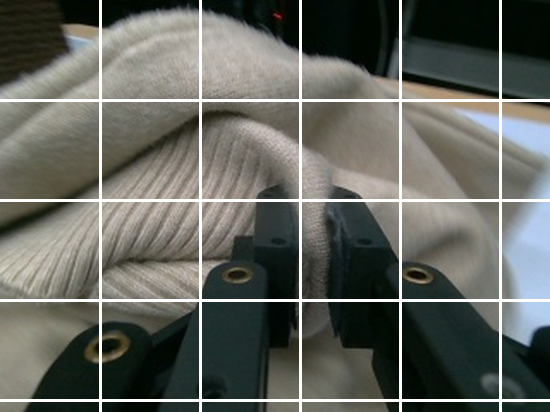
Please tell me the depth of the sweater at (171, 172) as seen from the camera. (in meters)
0.14 m.

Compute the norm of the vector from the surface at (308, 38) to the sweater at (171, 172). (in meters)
1.88 m.

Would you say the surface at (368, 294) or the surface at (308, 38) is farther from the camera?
The surface at (308, 38).

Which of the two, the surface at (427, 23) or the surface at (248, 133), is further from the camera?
The surface at (427, 23).

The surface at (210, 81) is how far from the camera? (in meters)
0.13 m.

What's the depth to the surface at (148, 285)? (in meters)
0.13 m.

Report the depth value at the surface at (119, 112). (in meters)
0.13 m.

